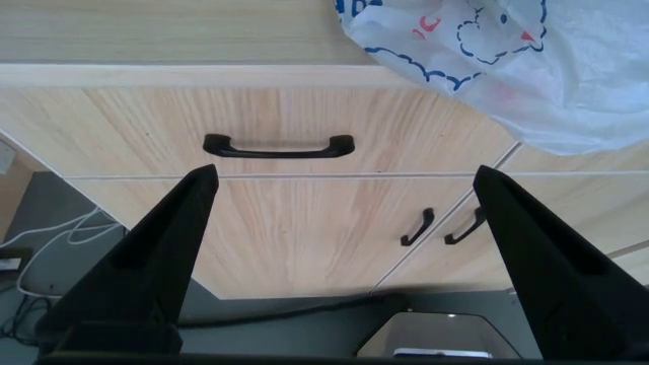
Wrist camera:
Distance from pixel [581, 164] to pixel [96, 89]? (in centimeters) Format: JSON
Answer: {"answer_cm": 46.5}
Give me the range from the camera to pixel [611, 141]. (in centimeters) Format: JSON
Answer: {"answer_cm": 21.8}
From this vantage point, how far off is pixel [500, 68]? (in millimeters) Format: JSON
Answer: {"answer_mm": 185}
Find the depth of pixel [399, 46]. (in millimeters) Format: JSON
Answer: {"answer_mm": 209}
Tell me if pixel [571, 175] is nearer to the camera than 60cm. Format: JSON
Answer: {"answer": true}
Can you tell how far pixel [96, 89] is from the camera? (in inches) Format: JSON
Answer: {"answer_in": 9.4}
